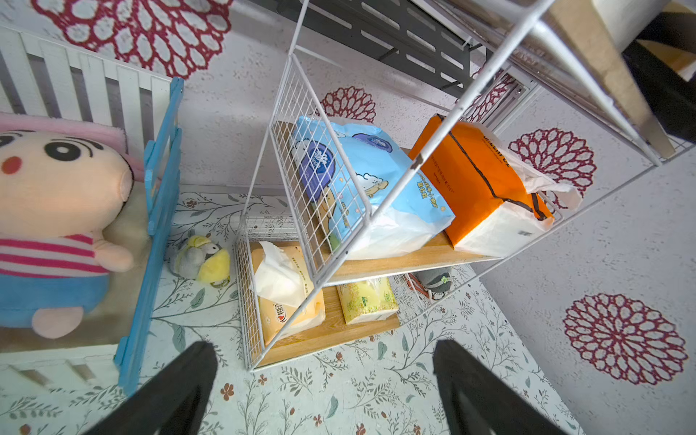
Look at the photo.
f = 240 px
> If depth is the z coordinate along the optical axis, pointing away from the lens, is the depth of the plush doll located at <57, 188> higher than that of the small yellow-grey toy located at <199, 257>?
no
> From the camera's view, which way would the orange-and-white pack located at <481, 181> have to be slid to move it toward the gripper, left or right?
left
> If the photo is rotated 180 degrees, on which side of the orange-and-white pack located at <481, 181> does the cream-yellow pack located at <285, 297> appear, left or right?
right
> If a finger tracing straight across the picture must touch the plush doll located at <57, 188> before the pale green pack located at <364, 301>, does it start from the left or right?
left
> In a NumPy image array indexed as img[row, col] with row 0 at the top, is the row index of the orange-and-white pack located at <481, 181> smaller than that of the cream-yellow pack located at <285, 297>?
yes
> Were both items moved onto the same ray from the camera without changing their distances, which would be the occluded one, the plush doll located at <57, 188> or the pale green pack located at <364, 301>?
the pale green pack
